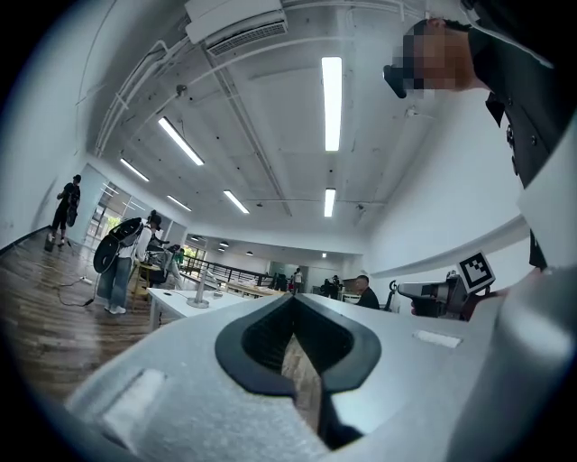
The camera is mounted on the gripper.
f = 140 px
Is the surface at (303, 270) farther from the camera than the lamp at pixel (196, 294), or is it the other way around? surface at (303, 270)
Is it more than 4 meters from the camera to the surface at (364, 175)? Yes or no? No
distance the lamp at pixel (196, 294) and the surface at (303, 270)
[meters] 5.98
